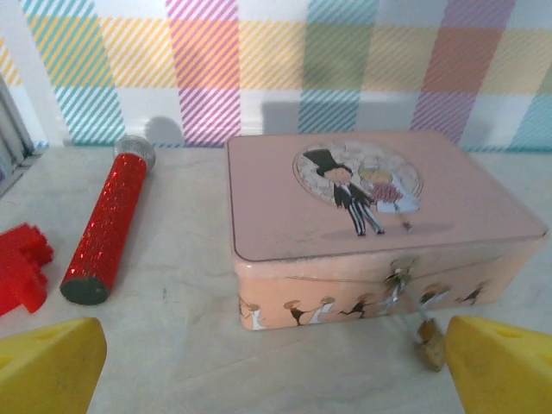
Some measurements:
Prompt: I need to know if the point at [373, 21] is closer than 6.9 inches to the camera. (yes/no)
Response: No.

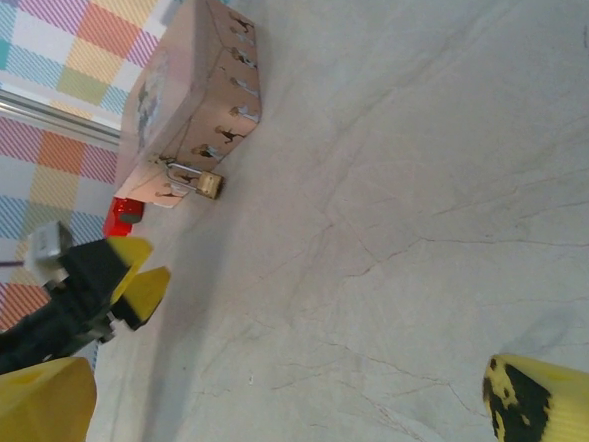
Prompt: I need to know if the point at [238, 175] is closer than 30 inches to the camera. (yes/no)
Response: Yes.

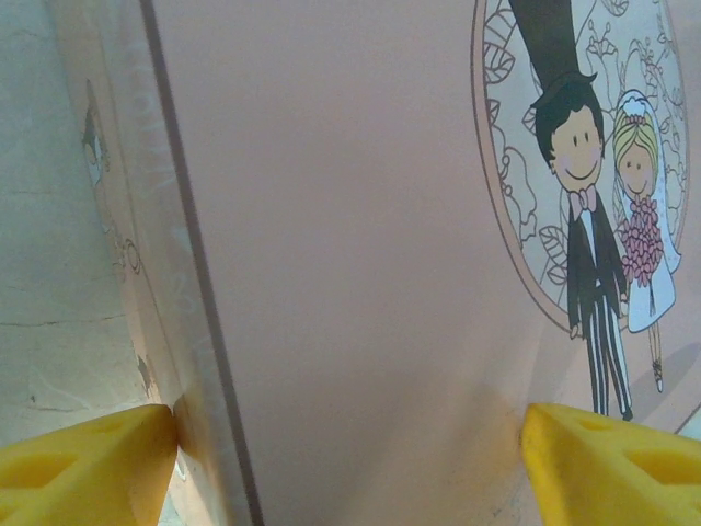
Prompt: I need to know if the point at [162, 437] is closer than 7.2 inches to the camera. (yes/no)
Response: Yes.

